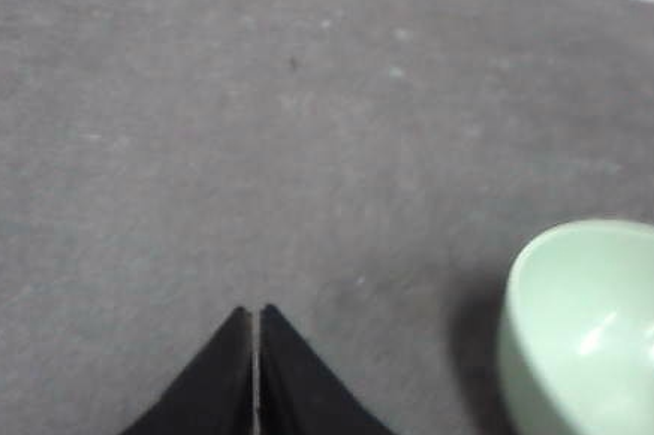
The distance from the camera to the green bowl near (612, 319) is 288 mm.
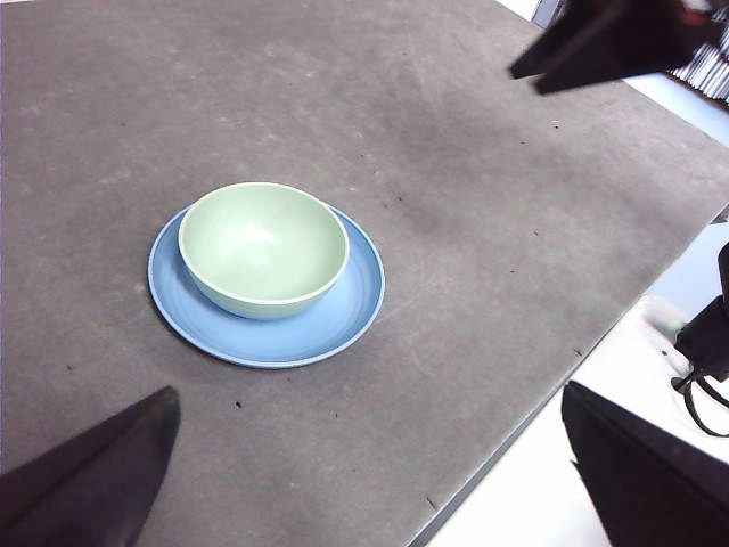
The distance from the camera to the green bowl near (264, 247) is 489 mm.
